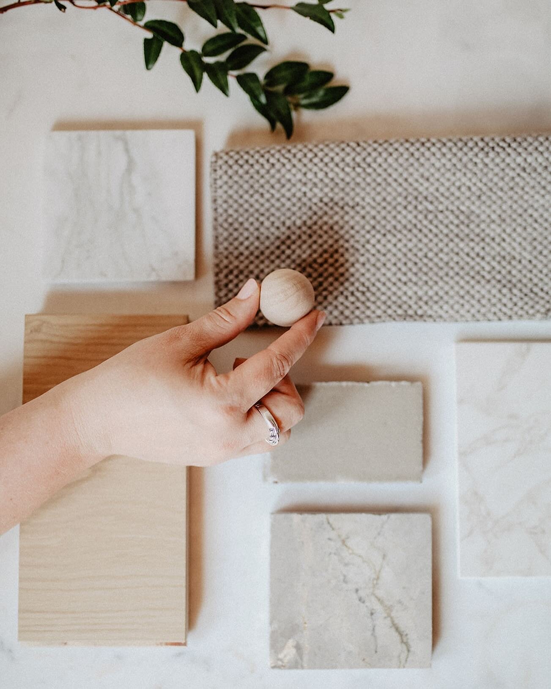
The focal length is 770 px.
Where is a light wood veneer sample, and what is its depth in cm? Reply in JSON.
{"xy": [101, 515], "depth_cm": 47.3}
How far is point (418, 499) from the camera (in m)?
0.488
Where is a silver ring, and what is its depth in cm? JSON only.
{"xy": [269, 424], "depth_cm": 41.7}
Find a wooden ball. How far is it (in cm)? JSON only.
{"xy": [286, 296], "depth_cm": 41.7}
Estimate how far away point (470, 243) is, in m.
0.478
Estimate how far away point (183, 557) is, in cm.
47.2
